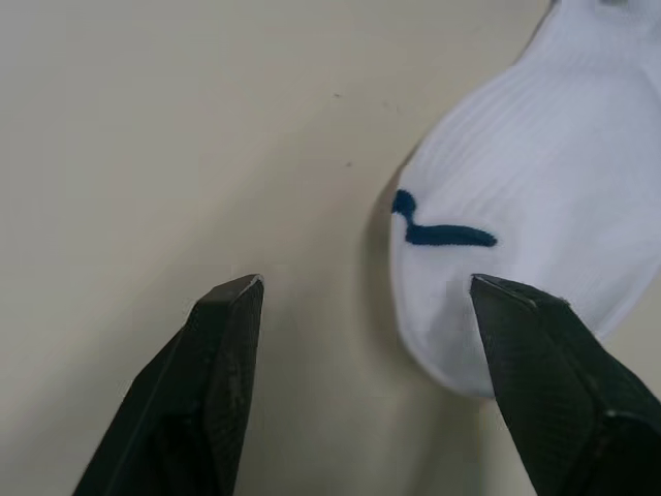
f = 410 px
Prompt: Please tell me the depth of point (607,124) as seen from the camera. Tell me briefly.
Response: 0.158 meters from the camera.

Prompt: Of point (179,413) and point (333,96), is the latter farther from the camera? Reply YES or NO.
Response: YES

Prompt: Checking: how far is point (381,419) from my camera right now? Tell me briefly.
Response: About 0.101 meters.

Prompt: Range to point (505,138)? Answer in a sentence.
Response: Point (505,138) sits about 0.140 meters away.

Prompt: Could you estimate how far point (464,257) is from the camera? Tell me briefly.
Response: Estimated at 0.106 meters.

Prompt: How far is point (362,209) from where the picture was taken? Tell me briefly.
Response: 0.129 meters.

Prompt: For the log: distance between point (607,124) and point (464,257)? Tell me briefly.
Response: Around 0.104 meters, point to point.

